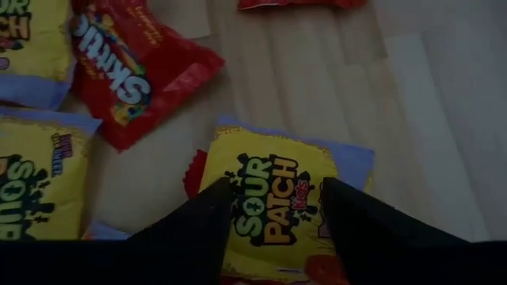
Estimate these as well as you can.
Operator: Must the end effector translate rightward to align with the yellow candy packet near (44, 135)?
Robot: no
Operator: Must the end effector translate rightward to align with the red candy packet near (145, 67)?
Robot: no
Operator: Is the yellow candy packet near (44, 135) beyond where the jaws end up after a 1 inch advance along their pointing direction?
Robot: no
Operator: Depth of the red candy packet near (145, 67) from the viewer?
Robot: roughly 4.7 inches
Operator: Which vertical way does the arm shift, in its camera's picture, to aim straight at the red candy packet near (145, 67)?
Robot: up
